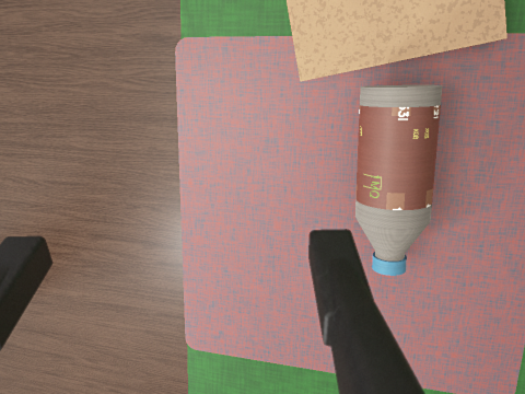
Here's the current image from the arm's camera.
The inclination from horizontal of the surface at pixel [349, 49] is 9°.
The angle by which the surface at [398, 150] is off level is 0°.
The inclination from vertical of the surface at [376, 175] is 60°.
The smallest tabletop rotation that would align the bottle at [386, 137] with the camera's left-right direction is 89°.
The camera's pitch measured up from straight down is 20°.
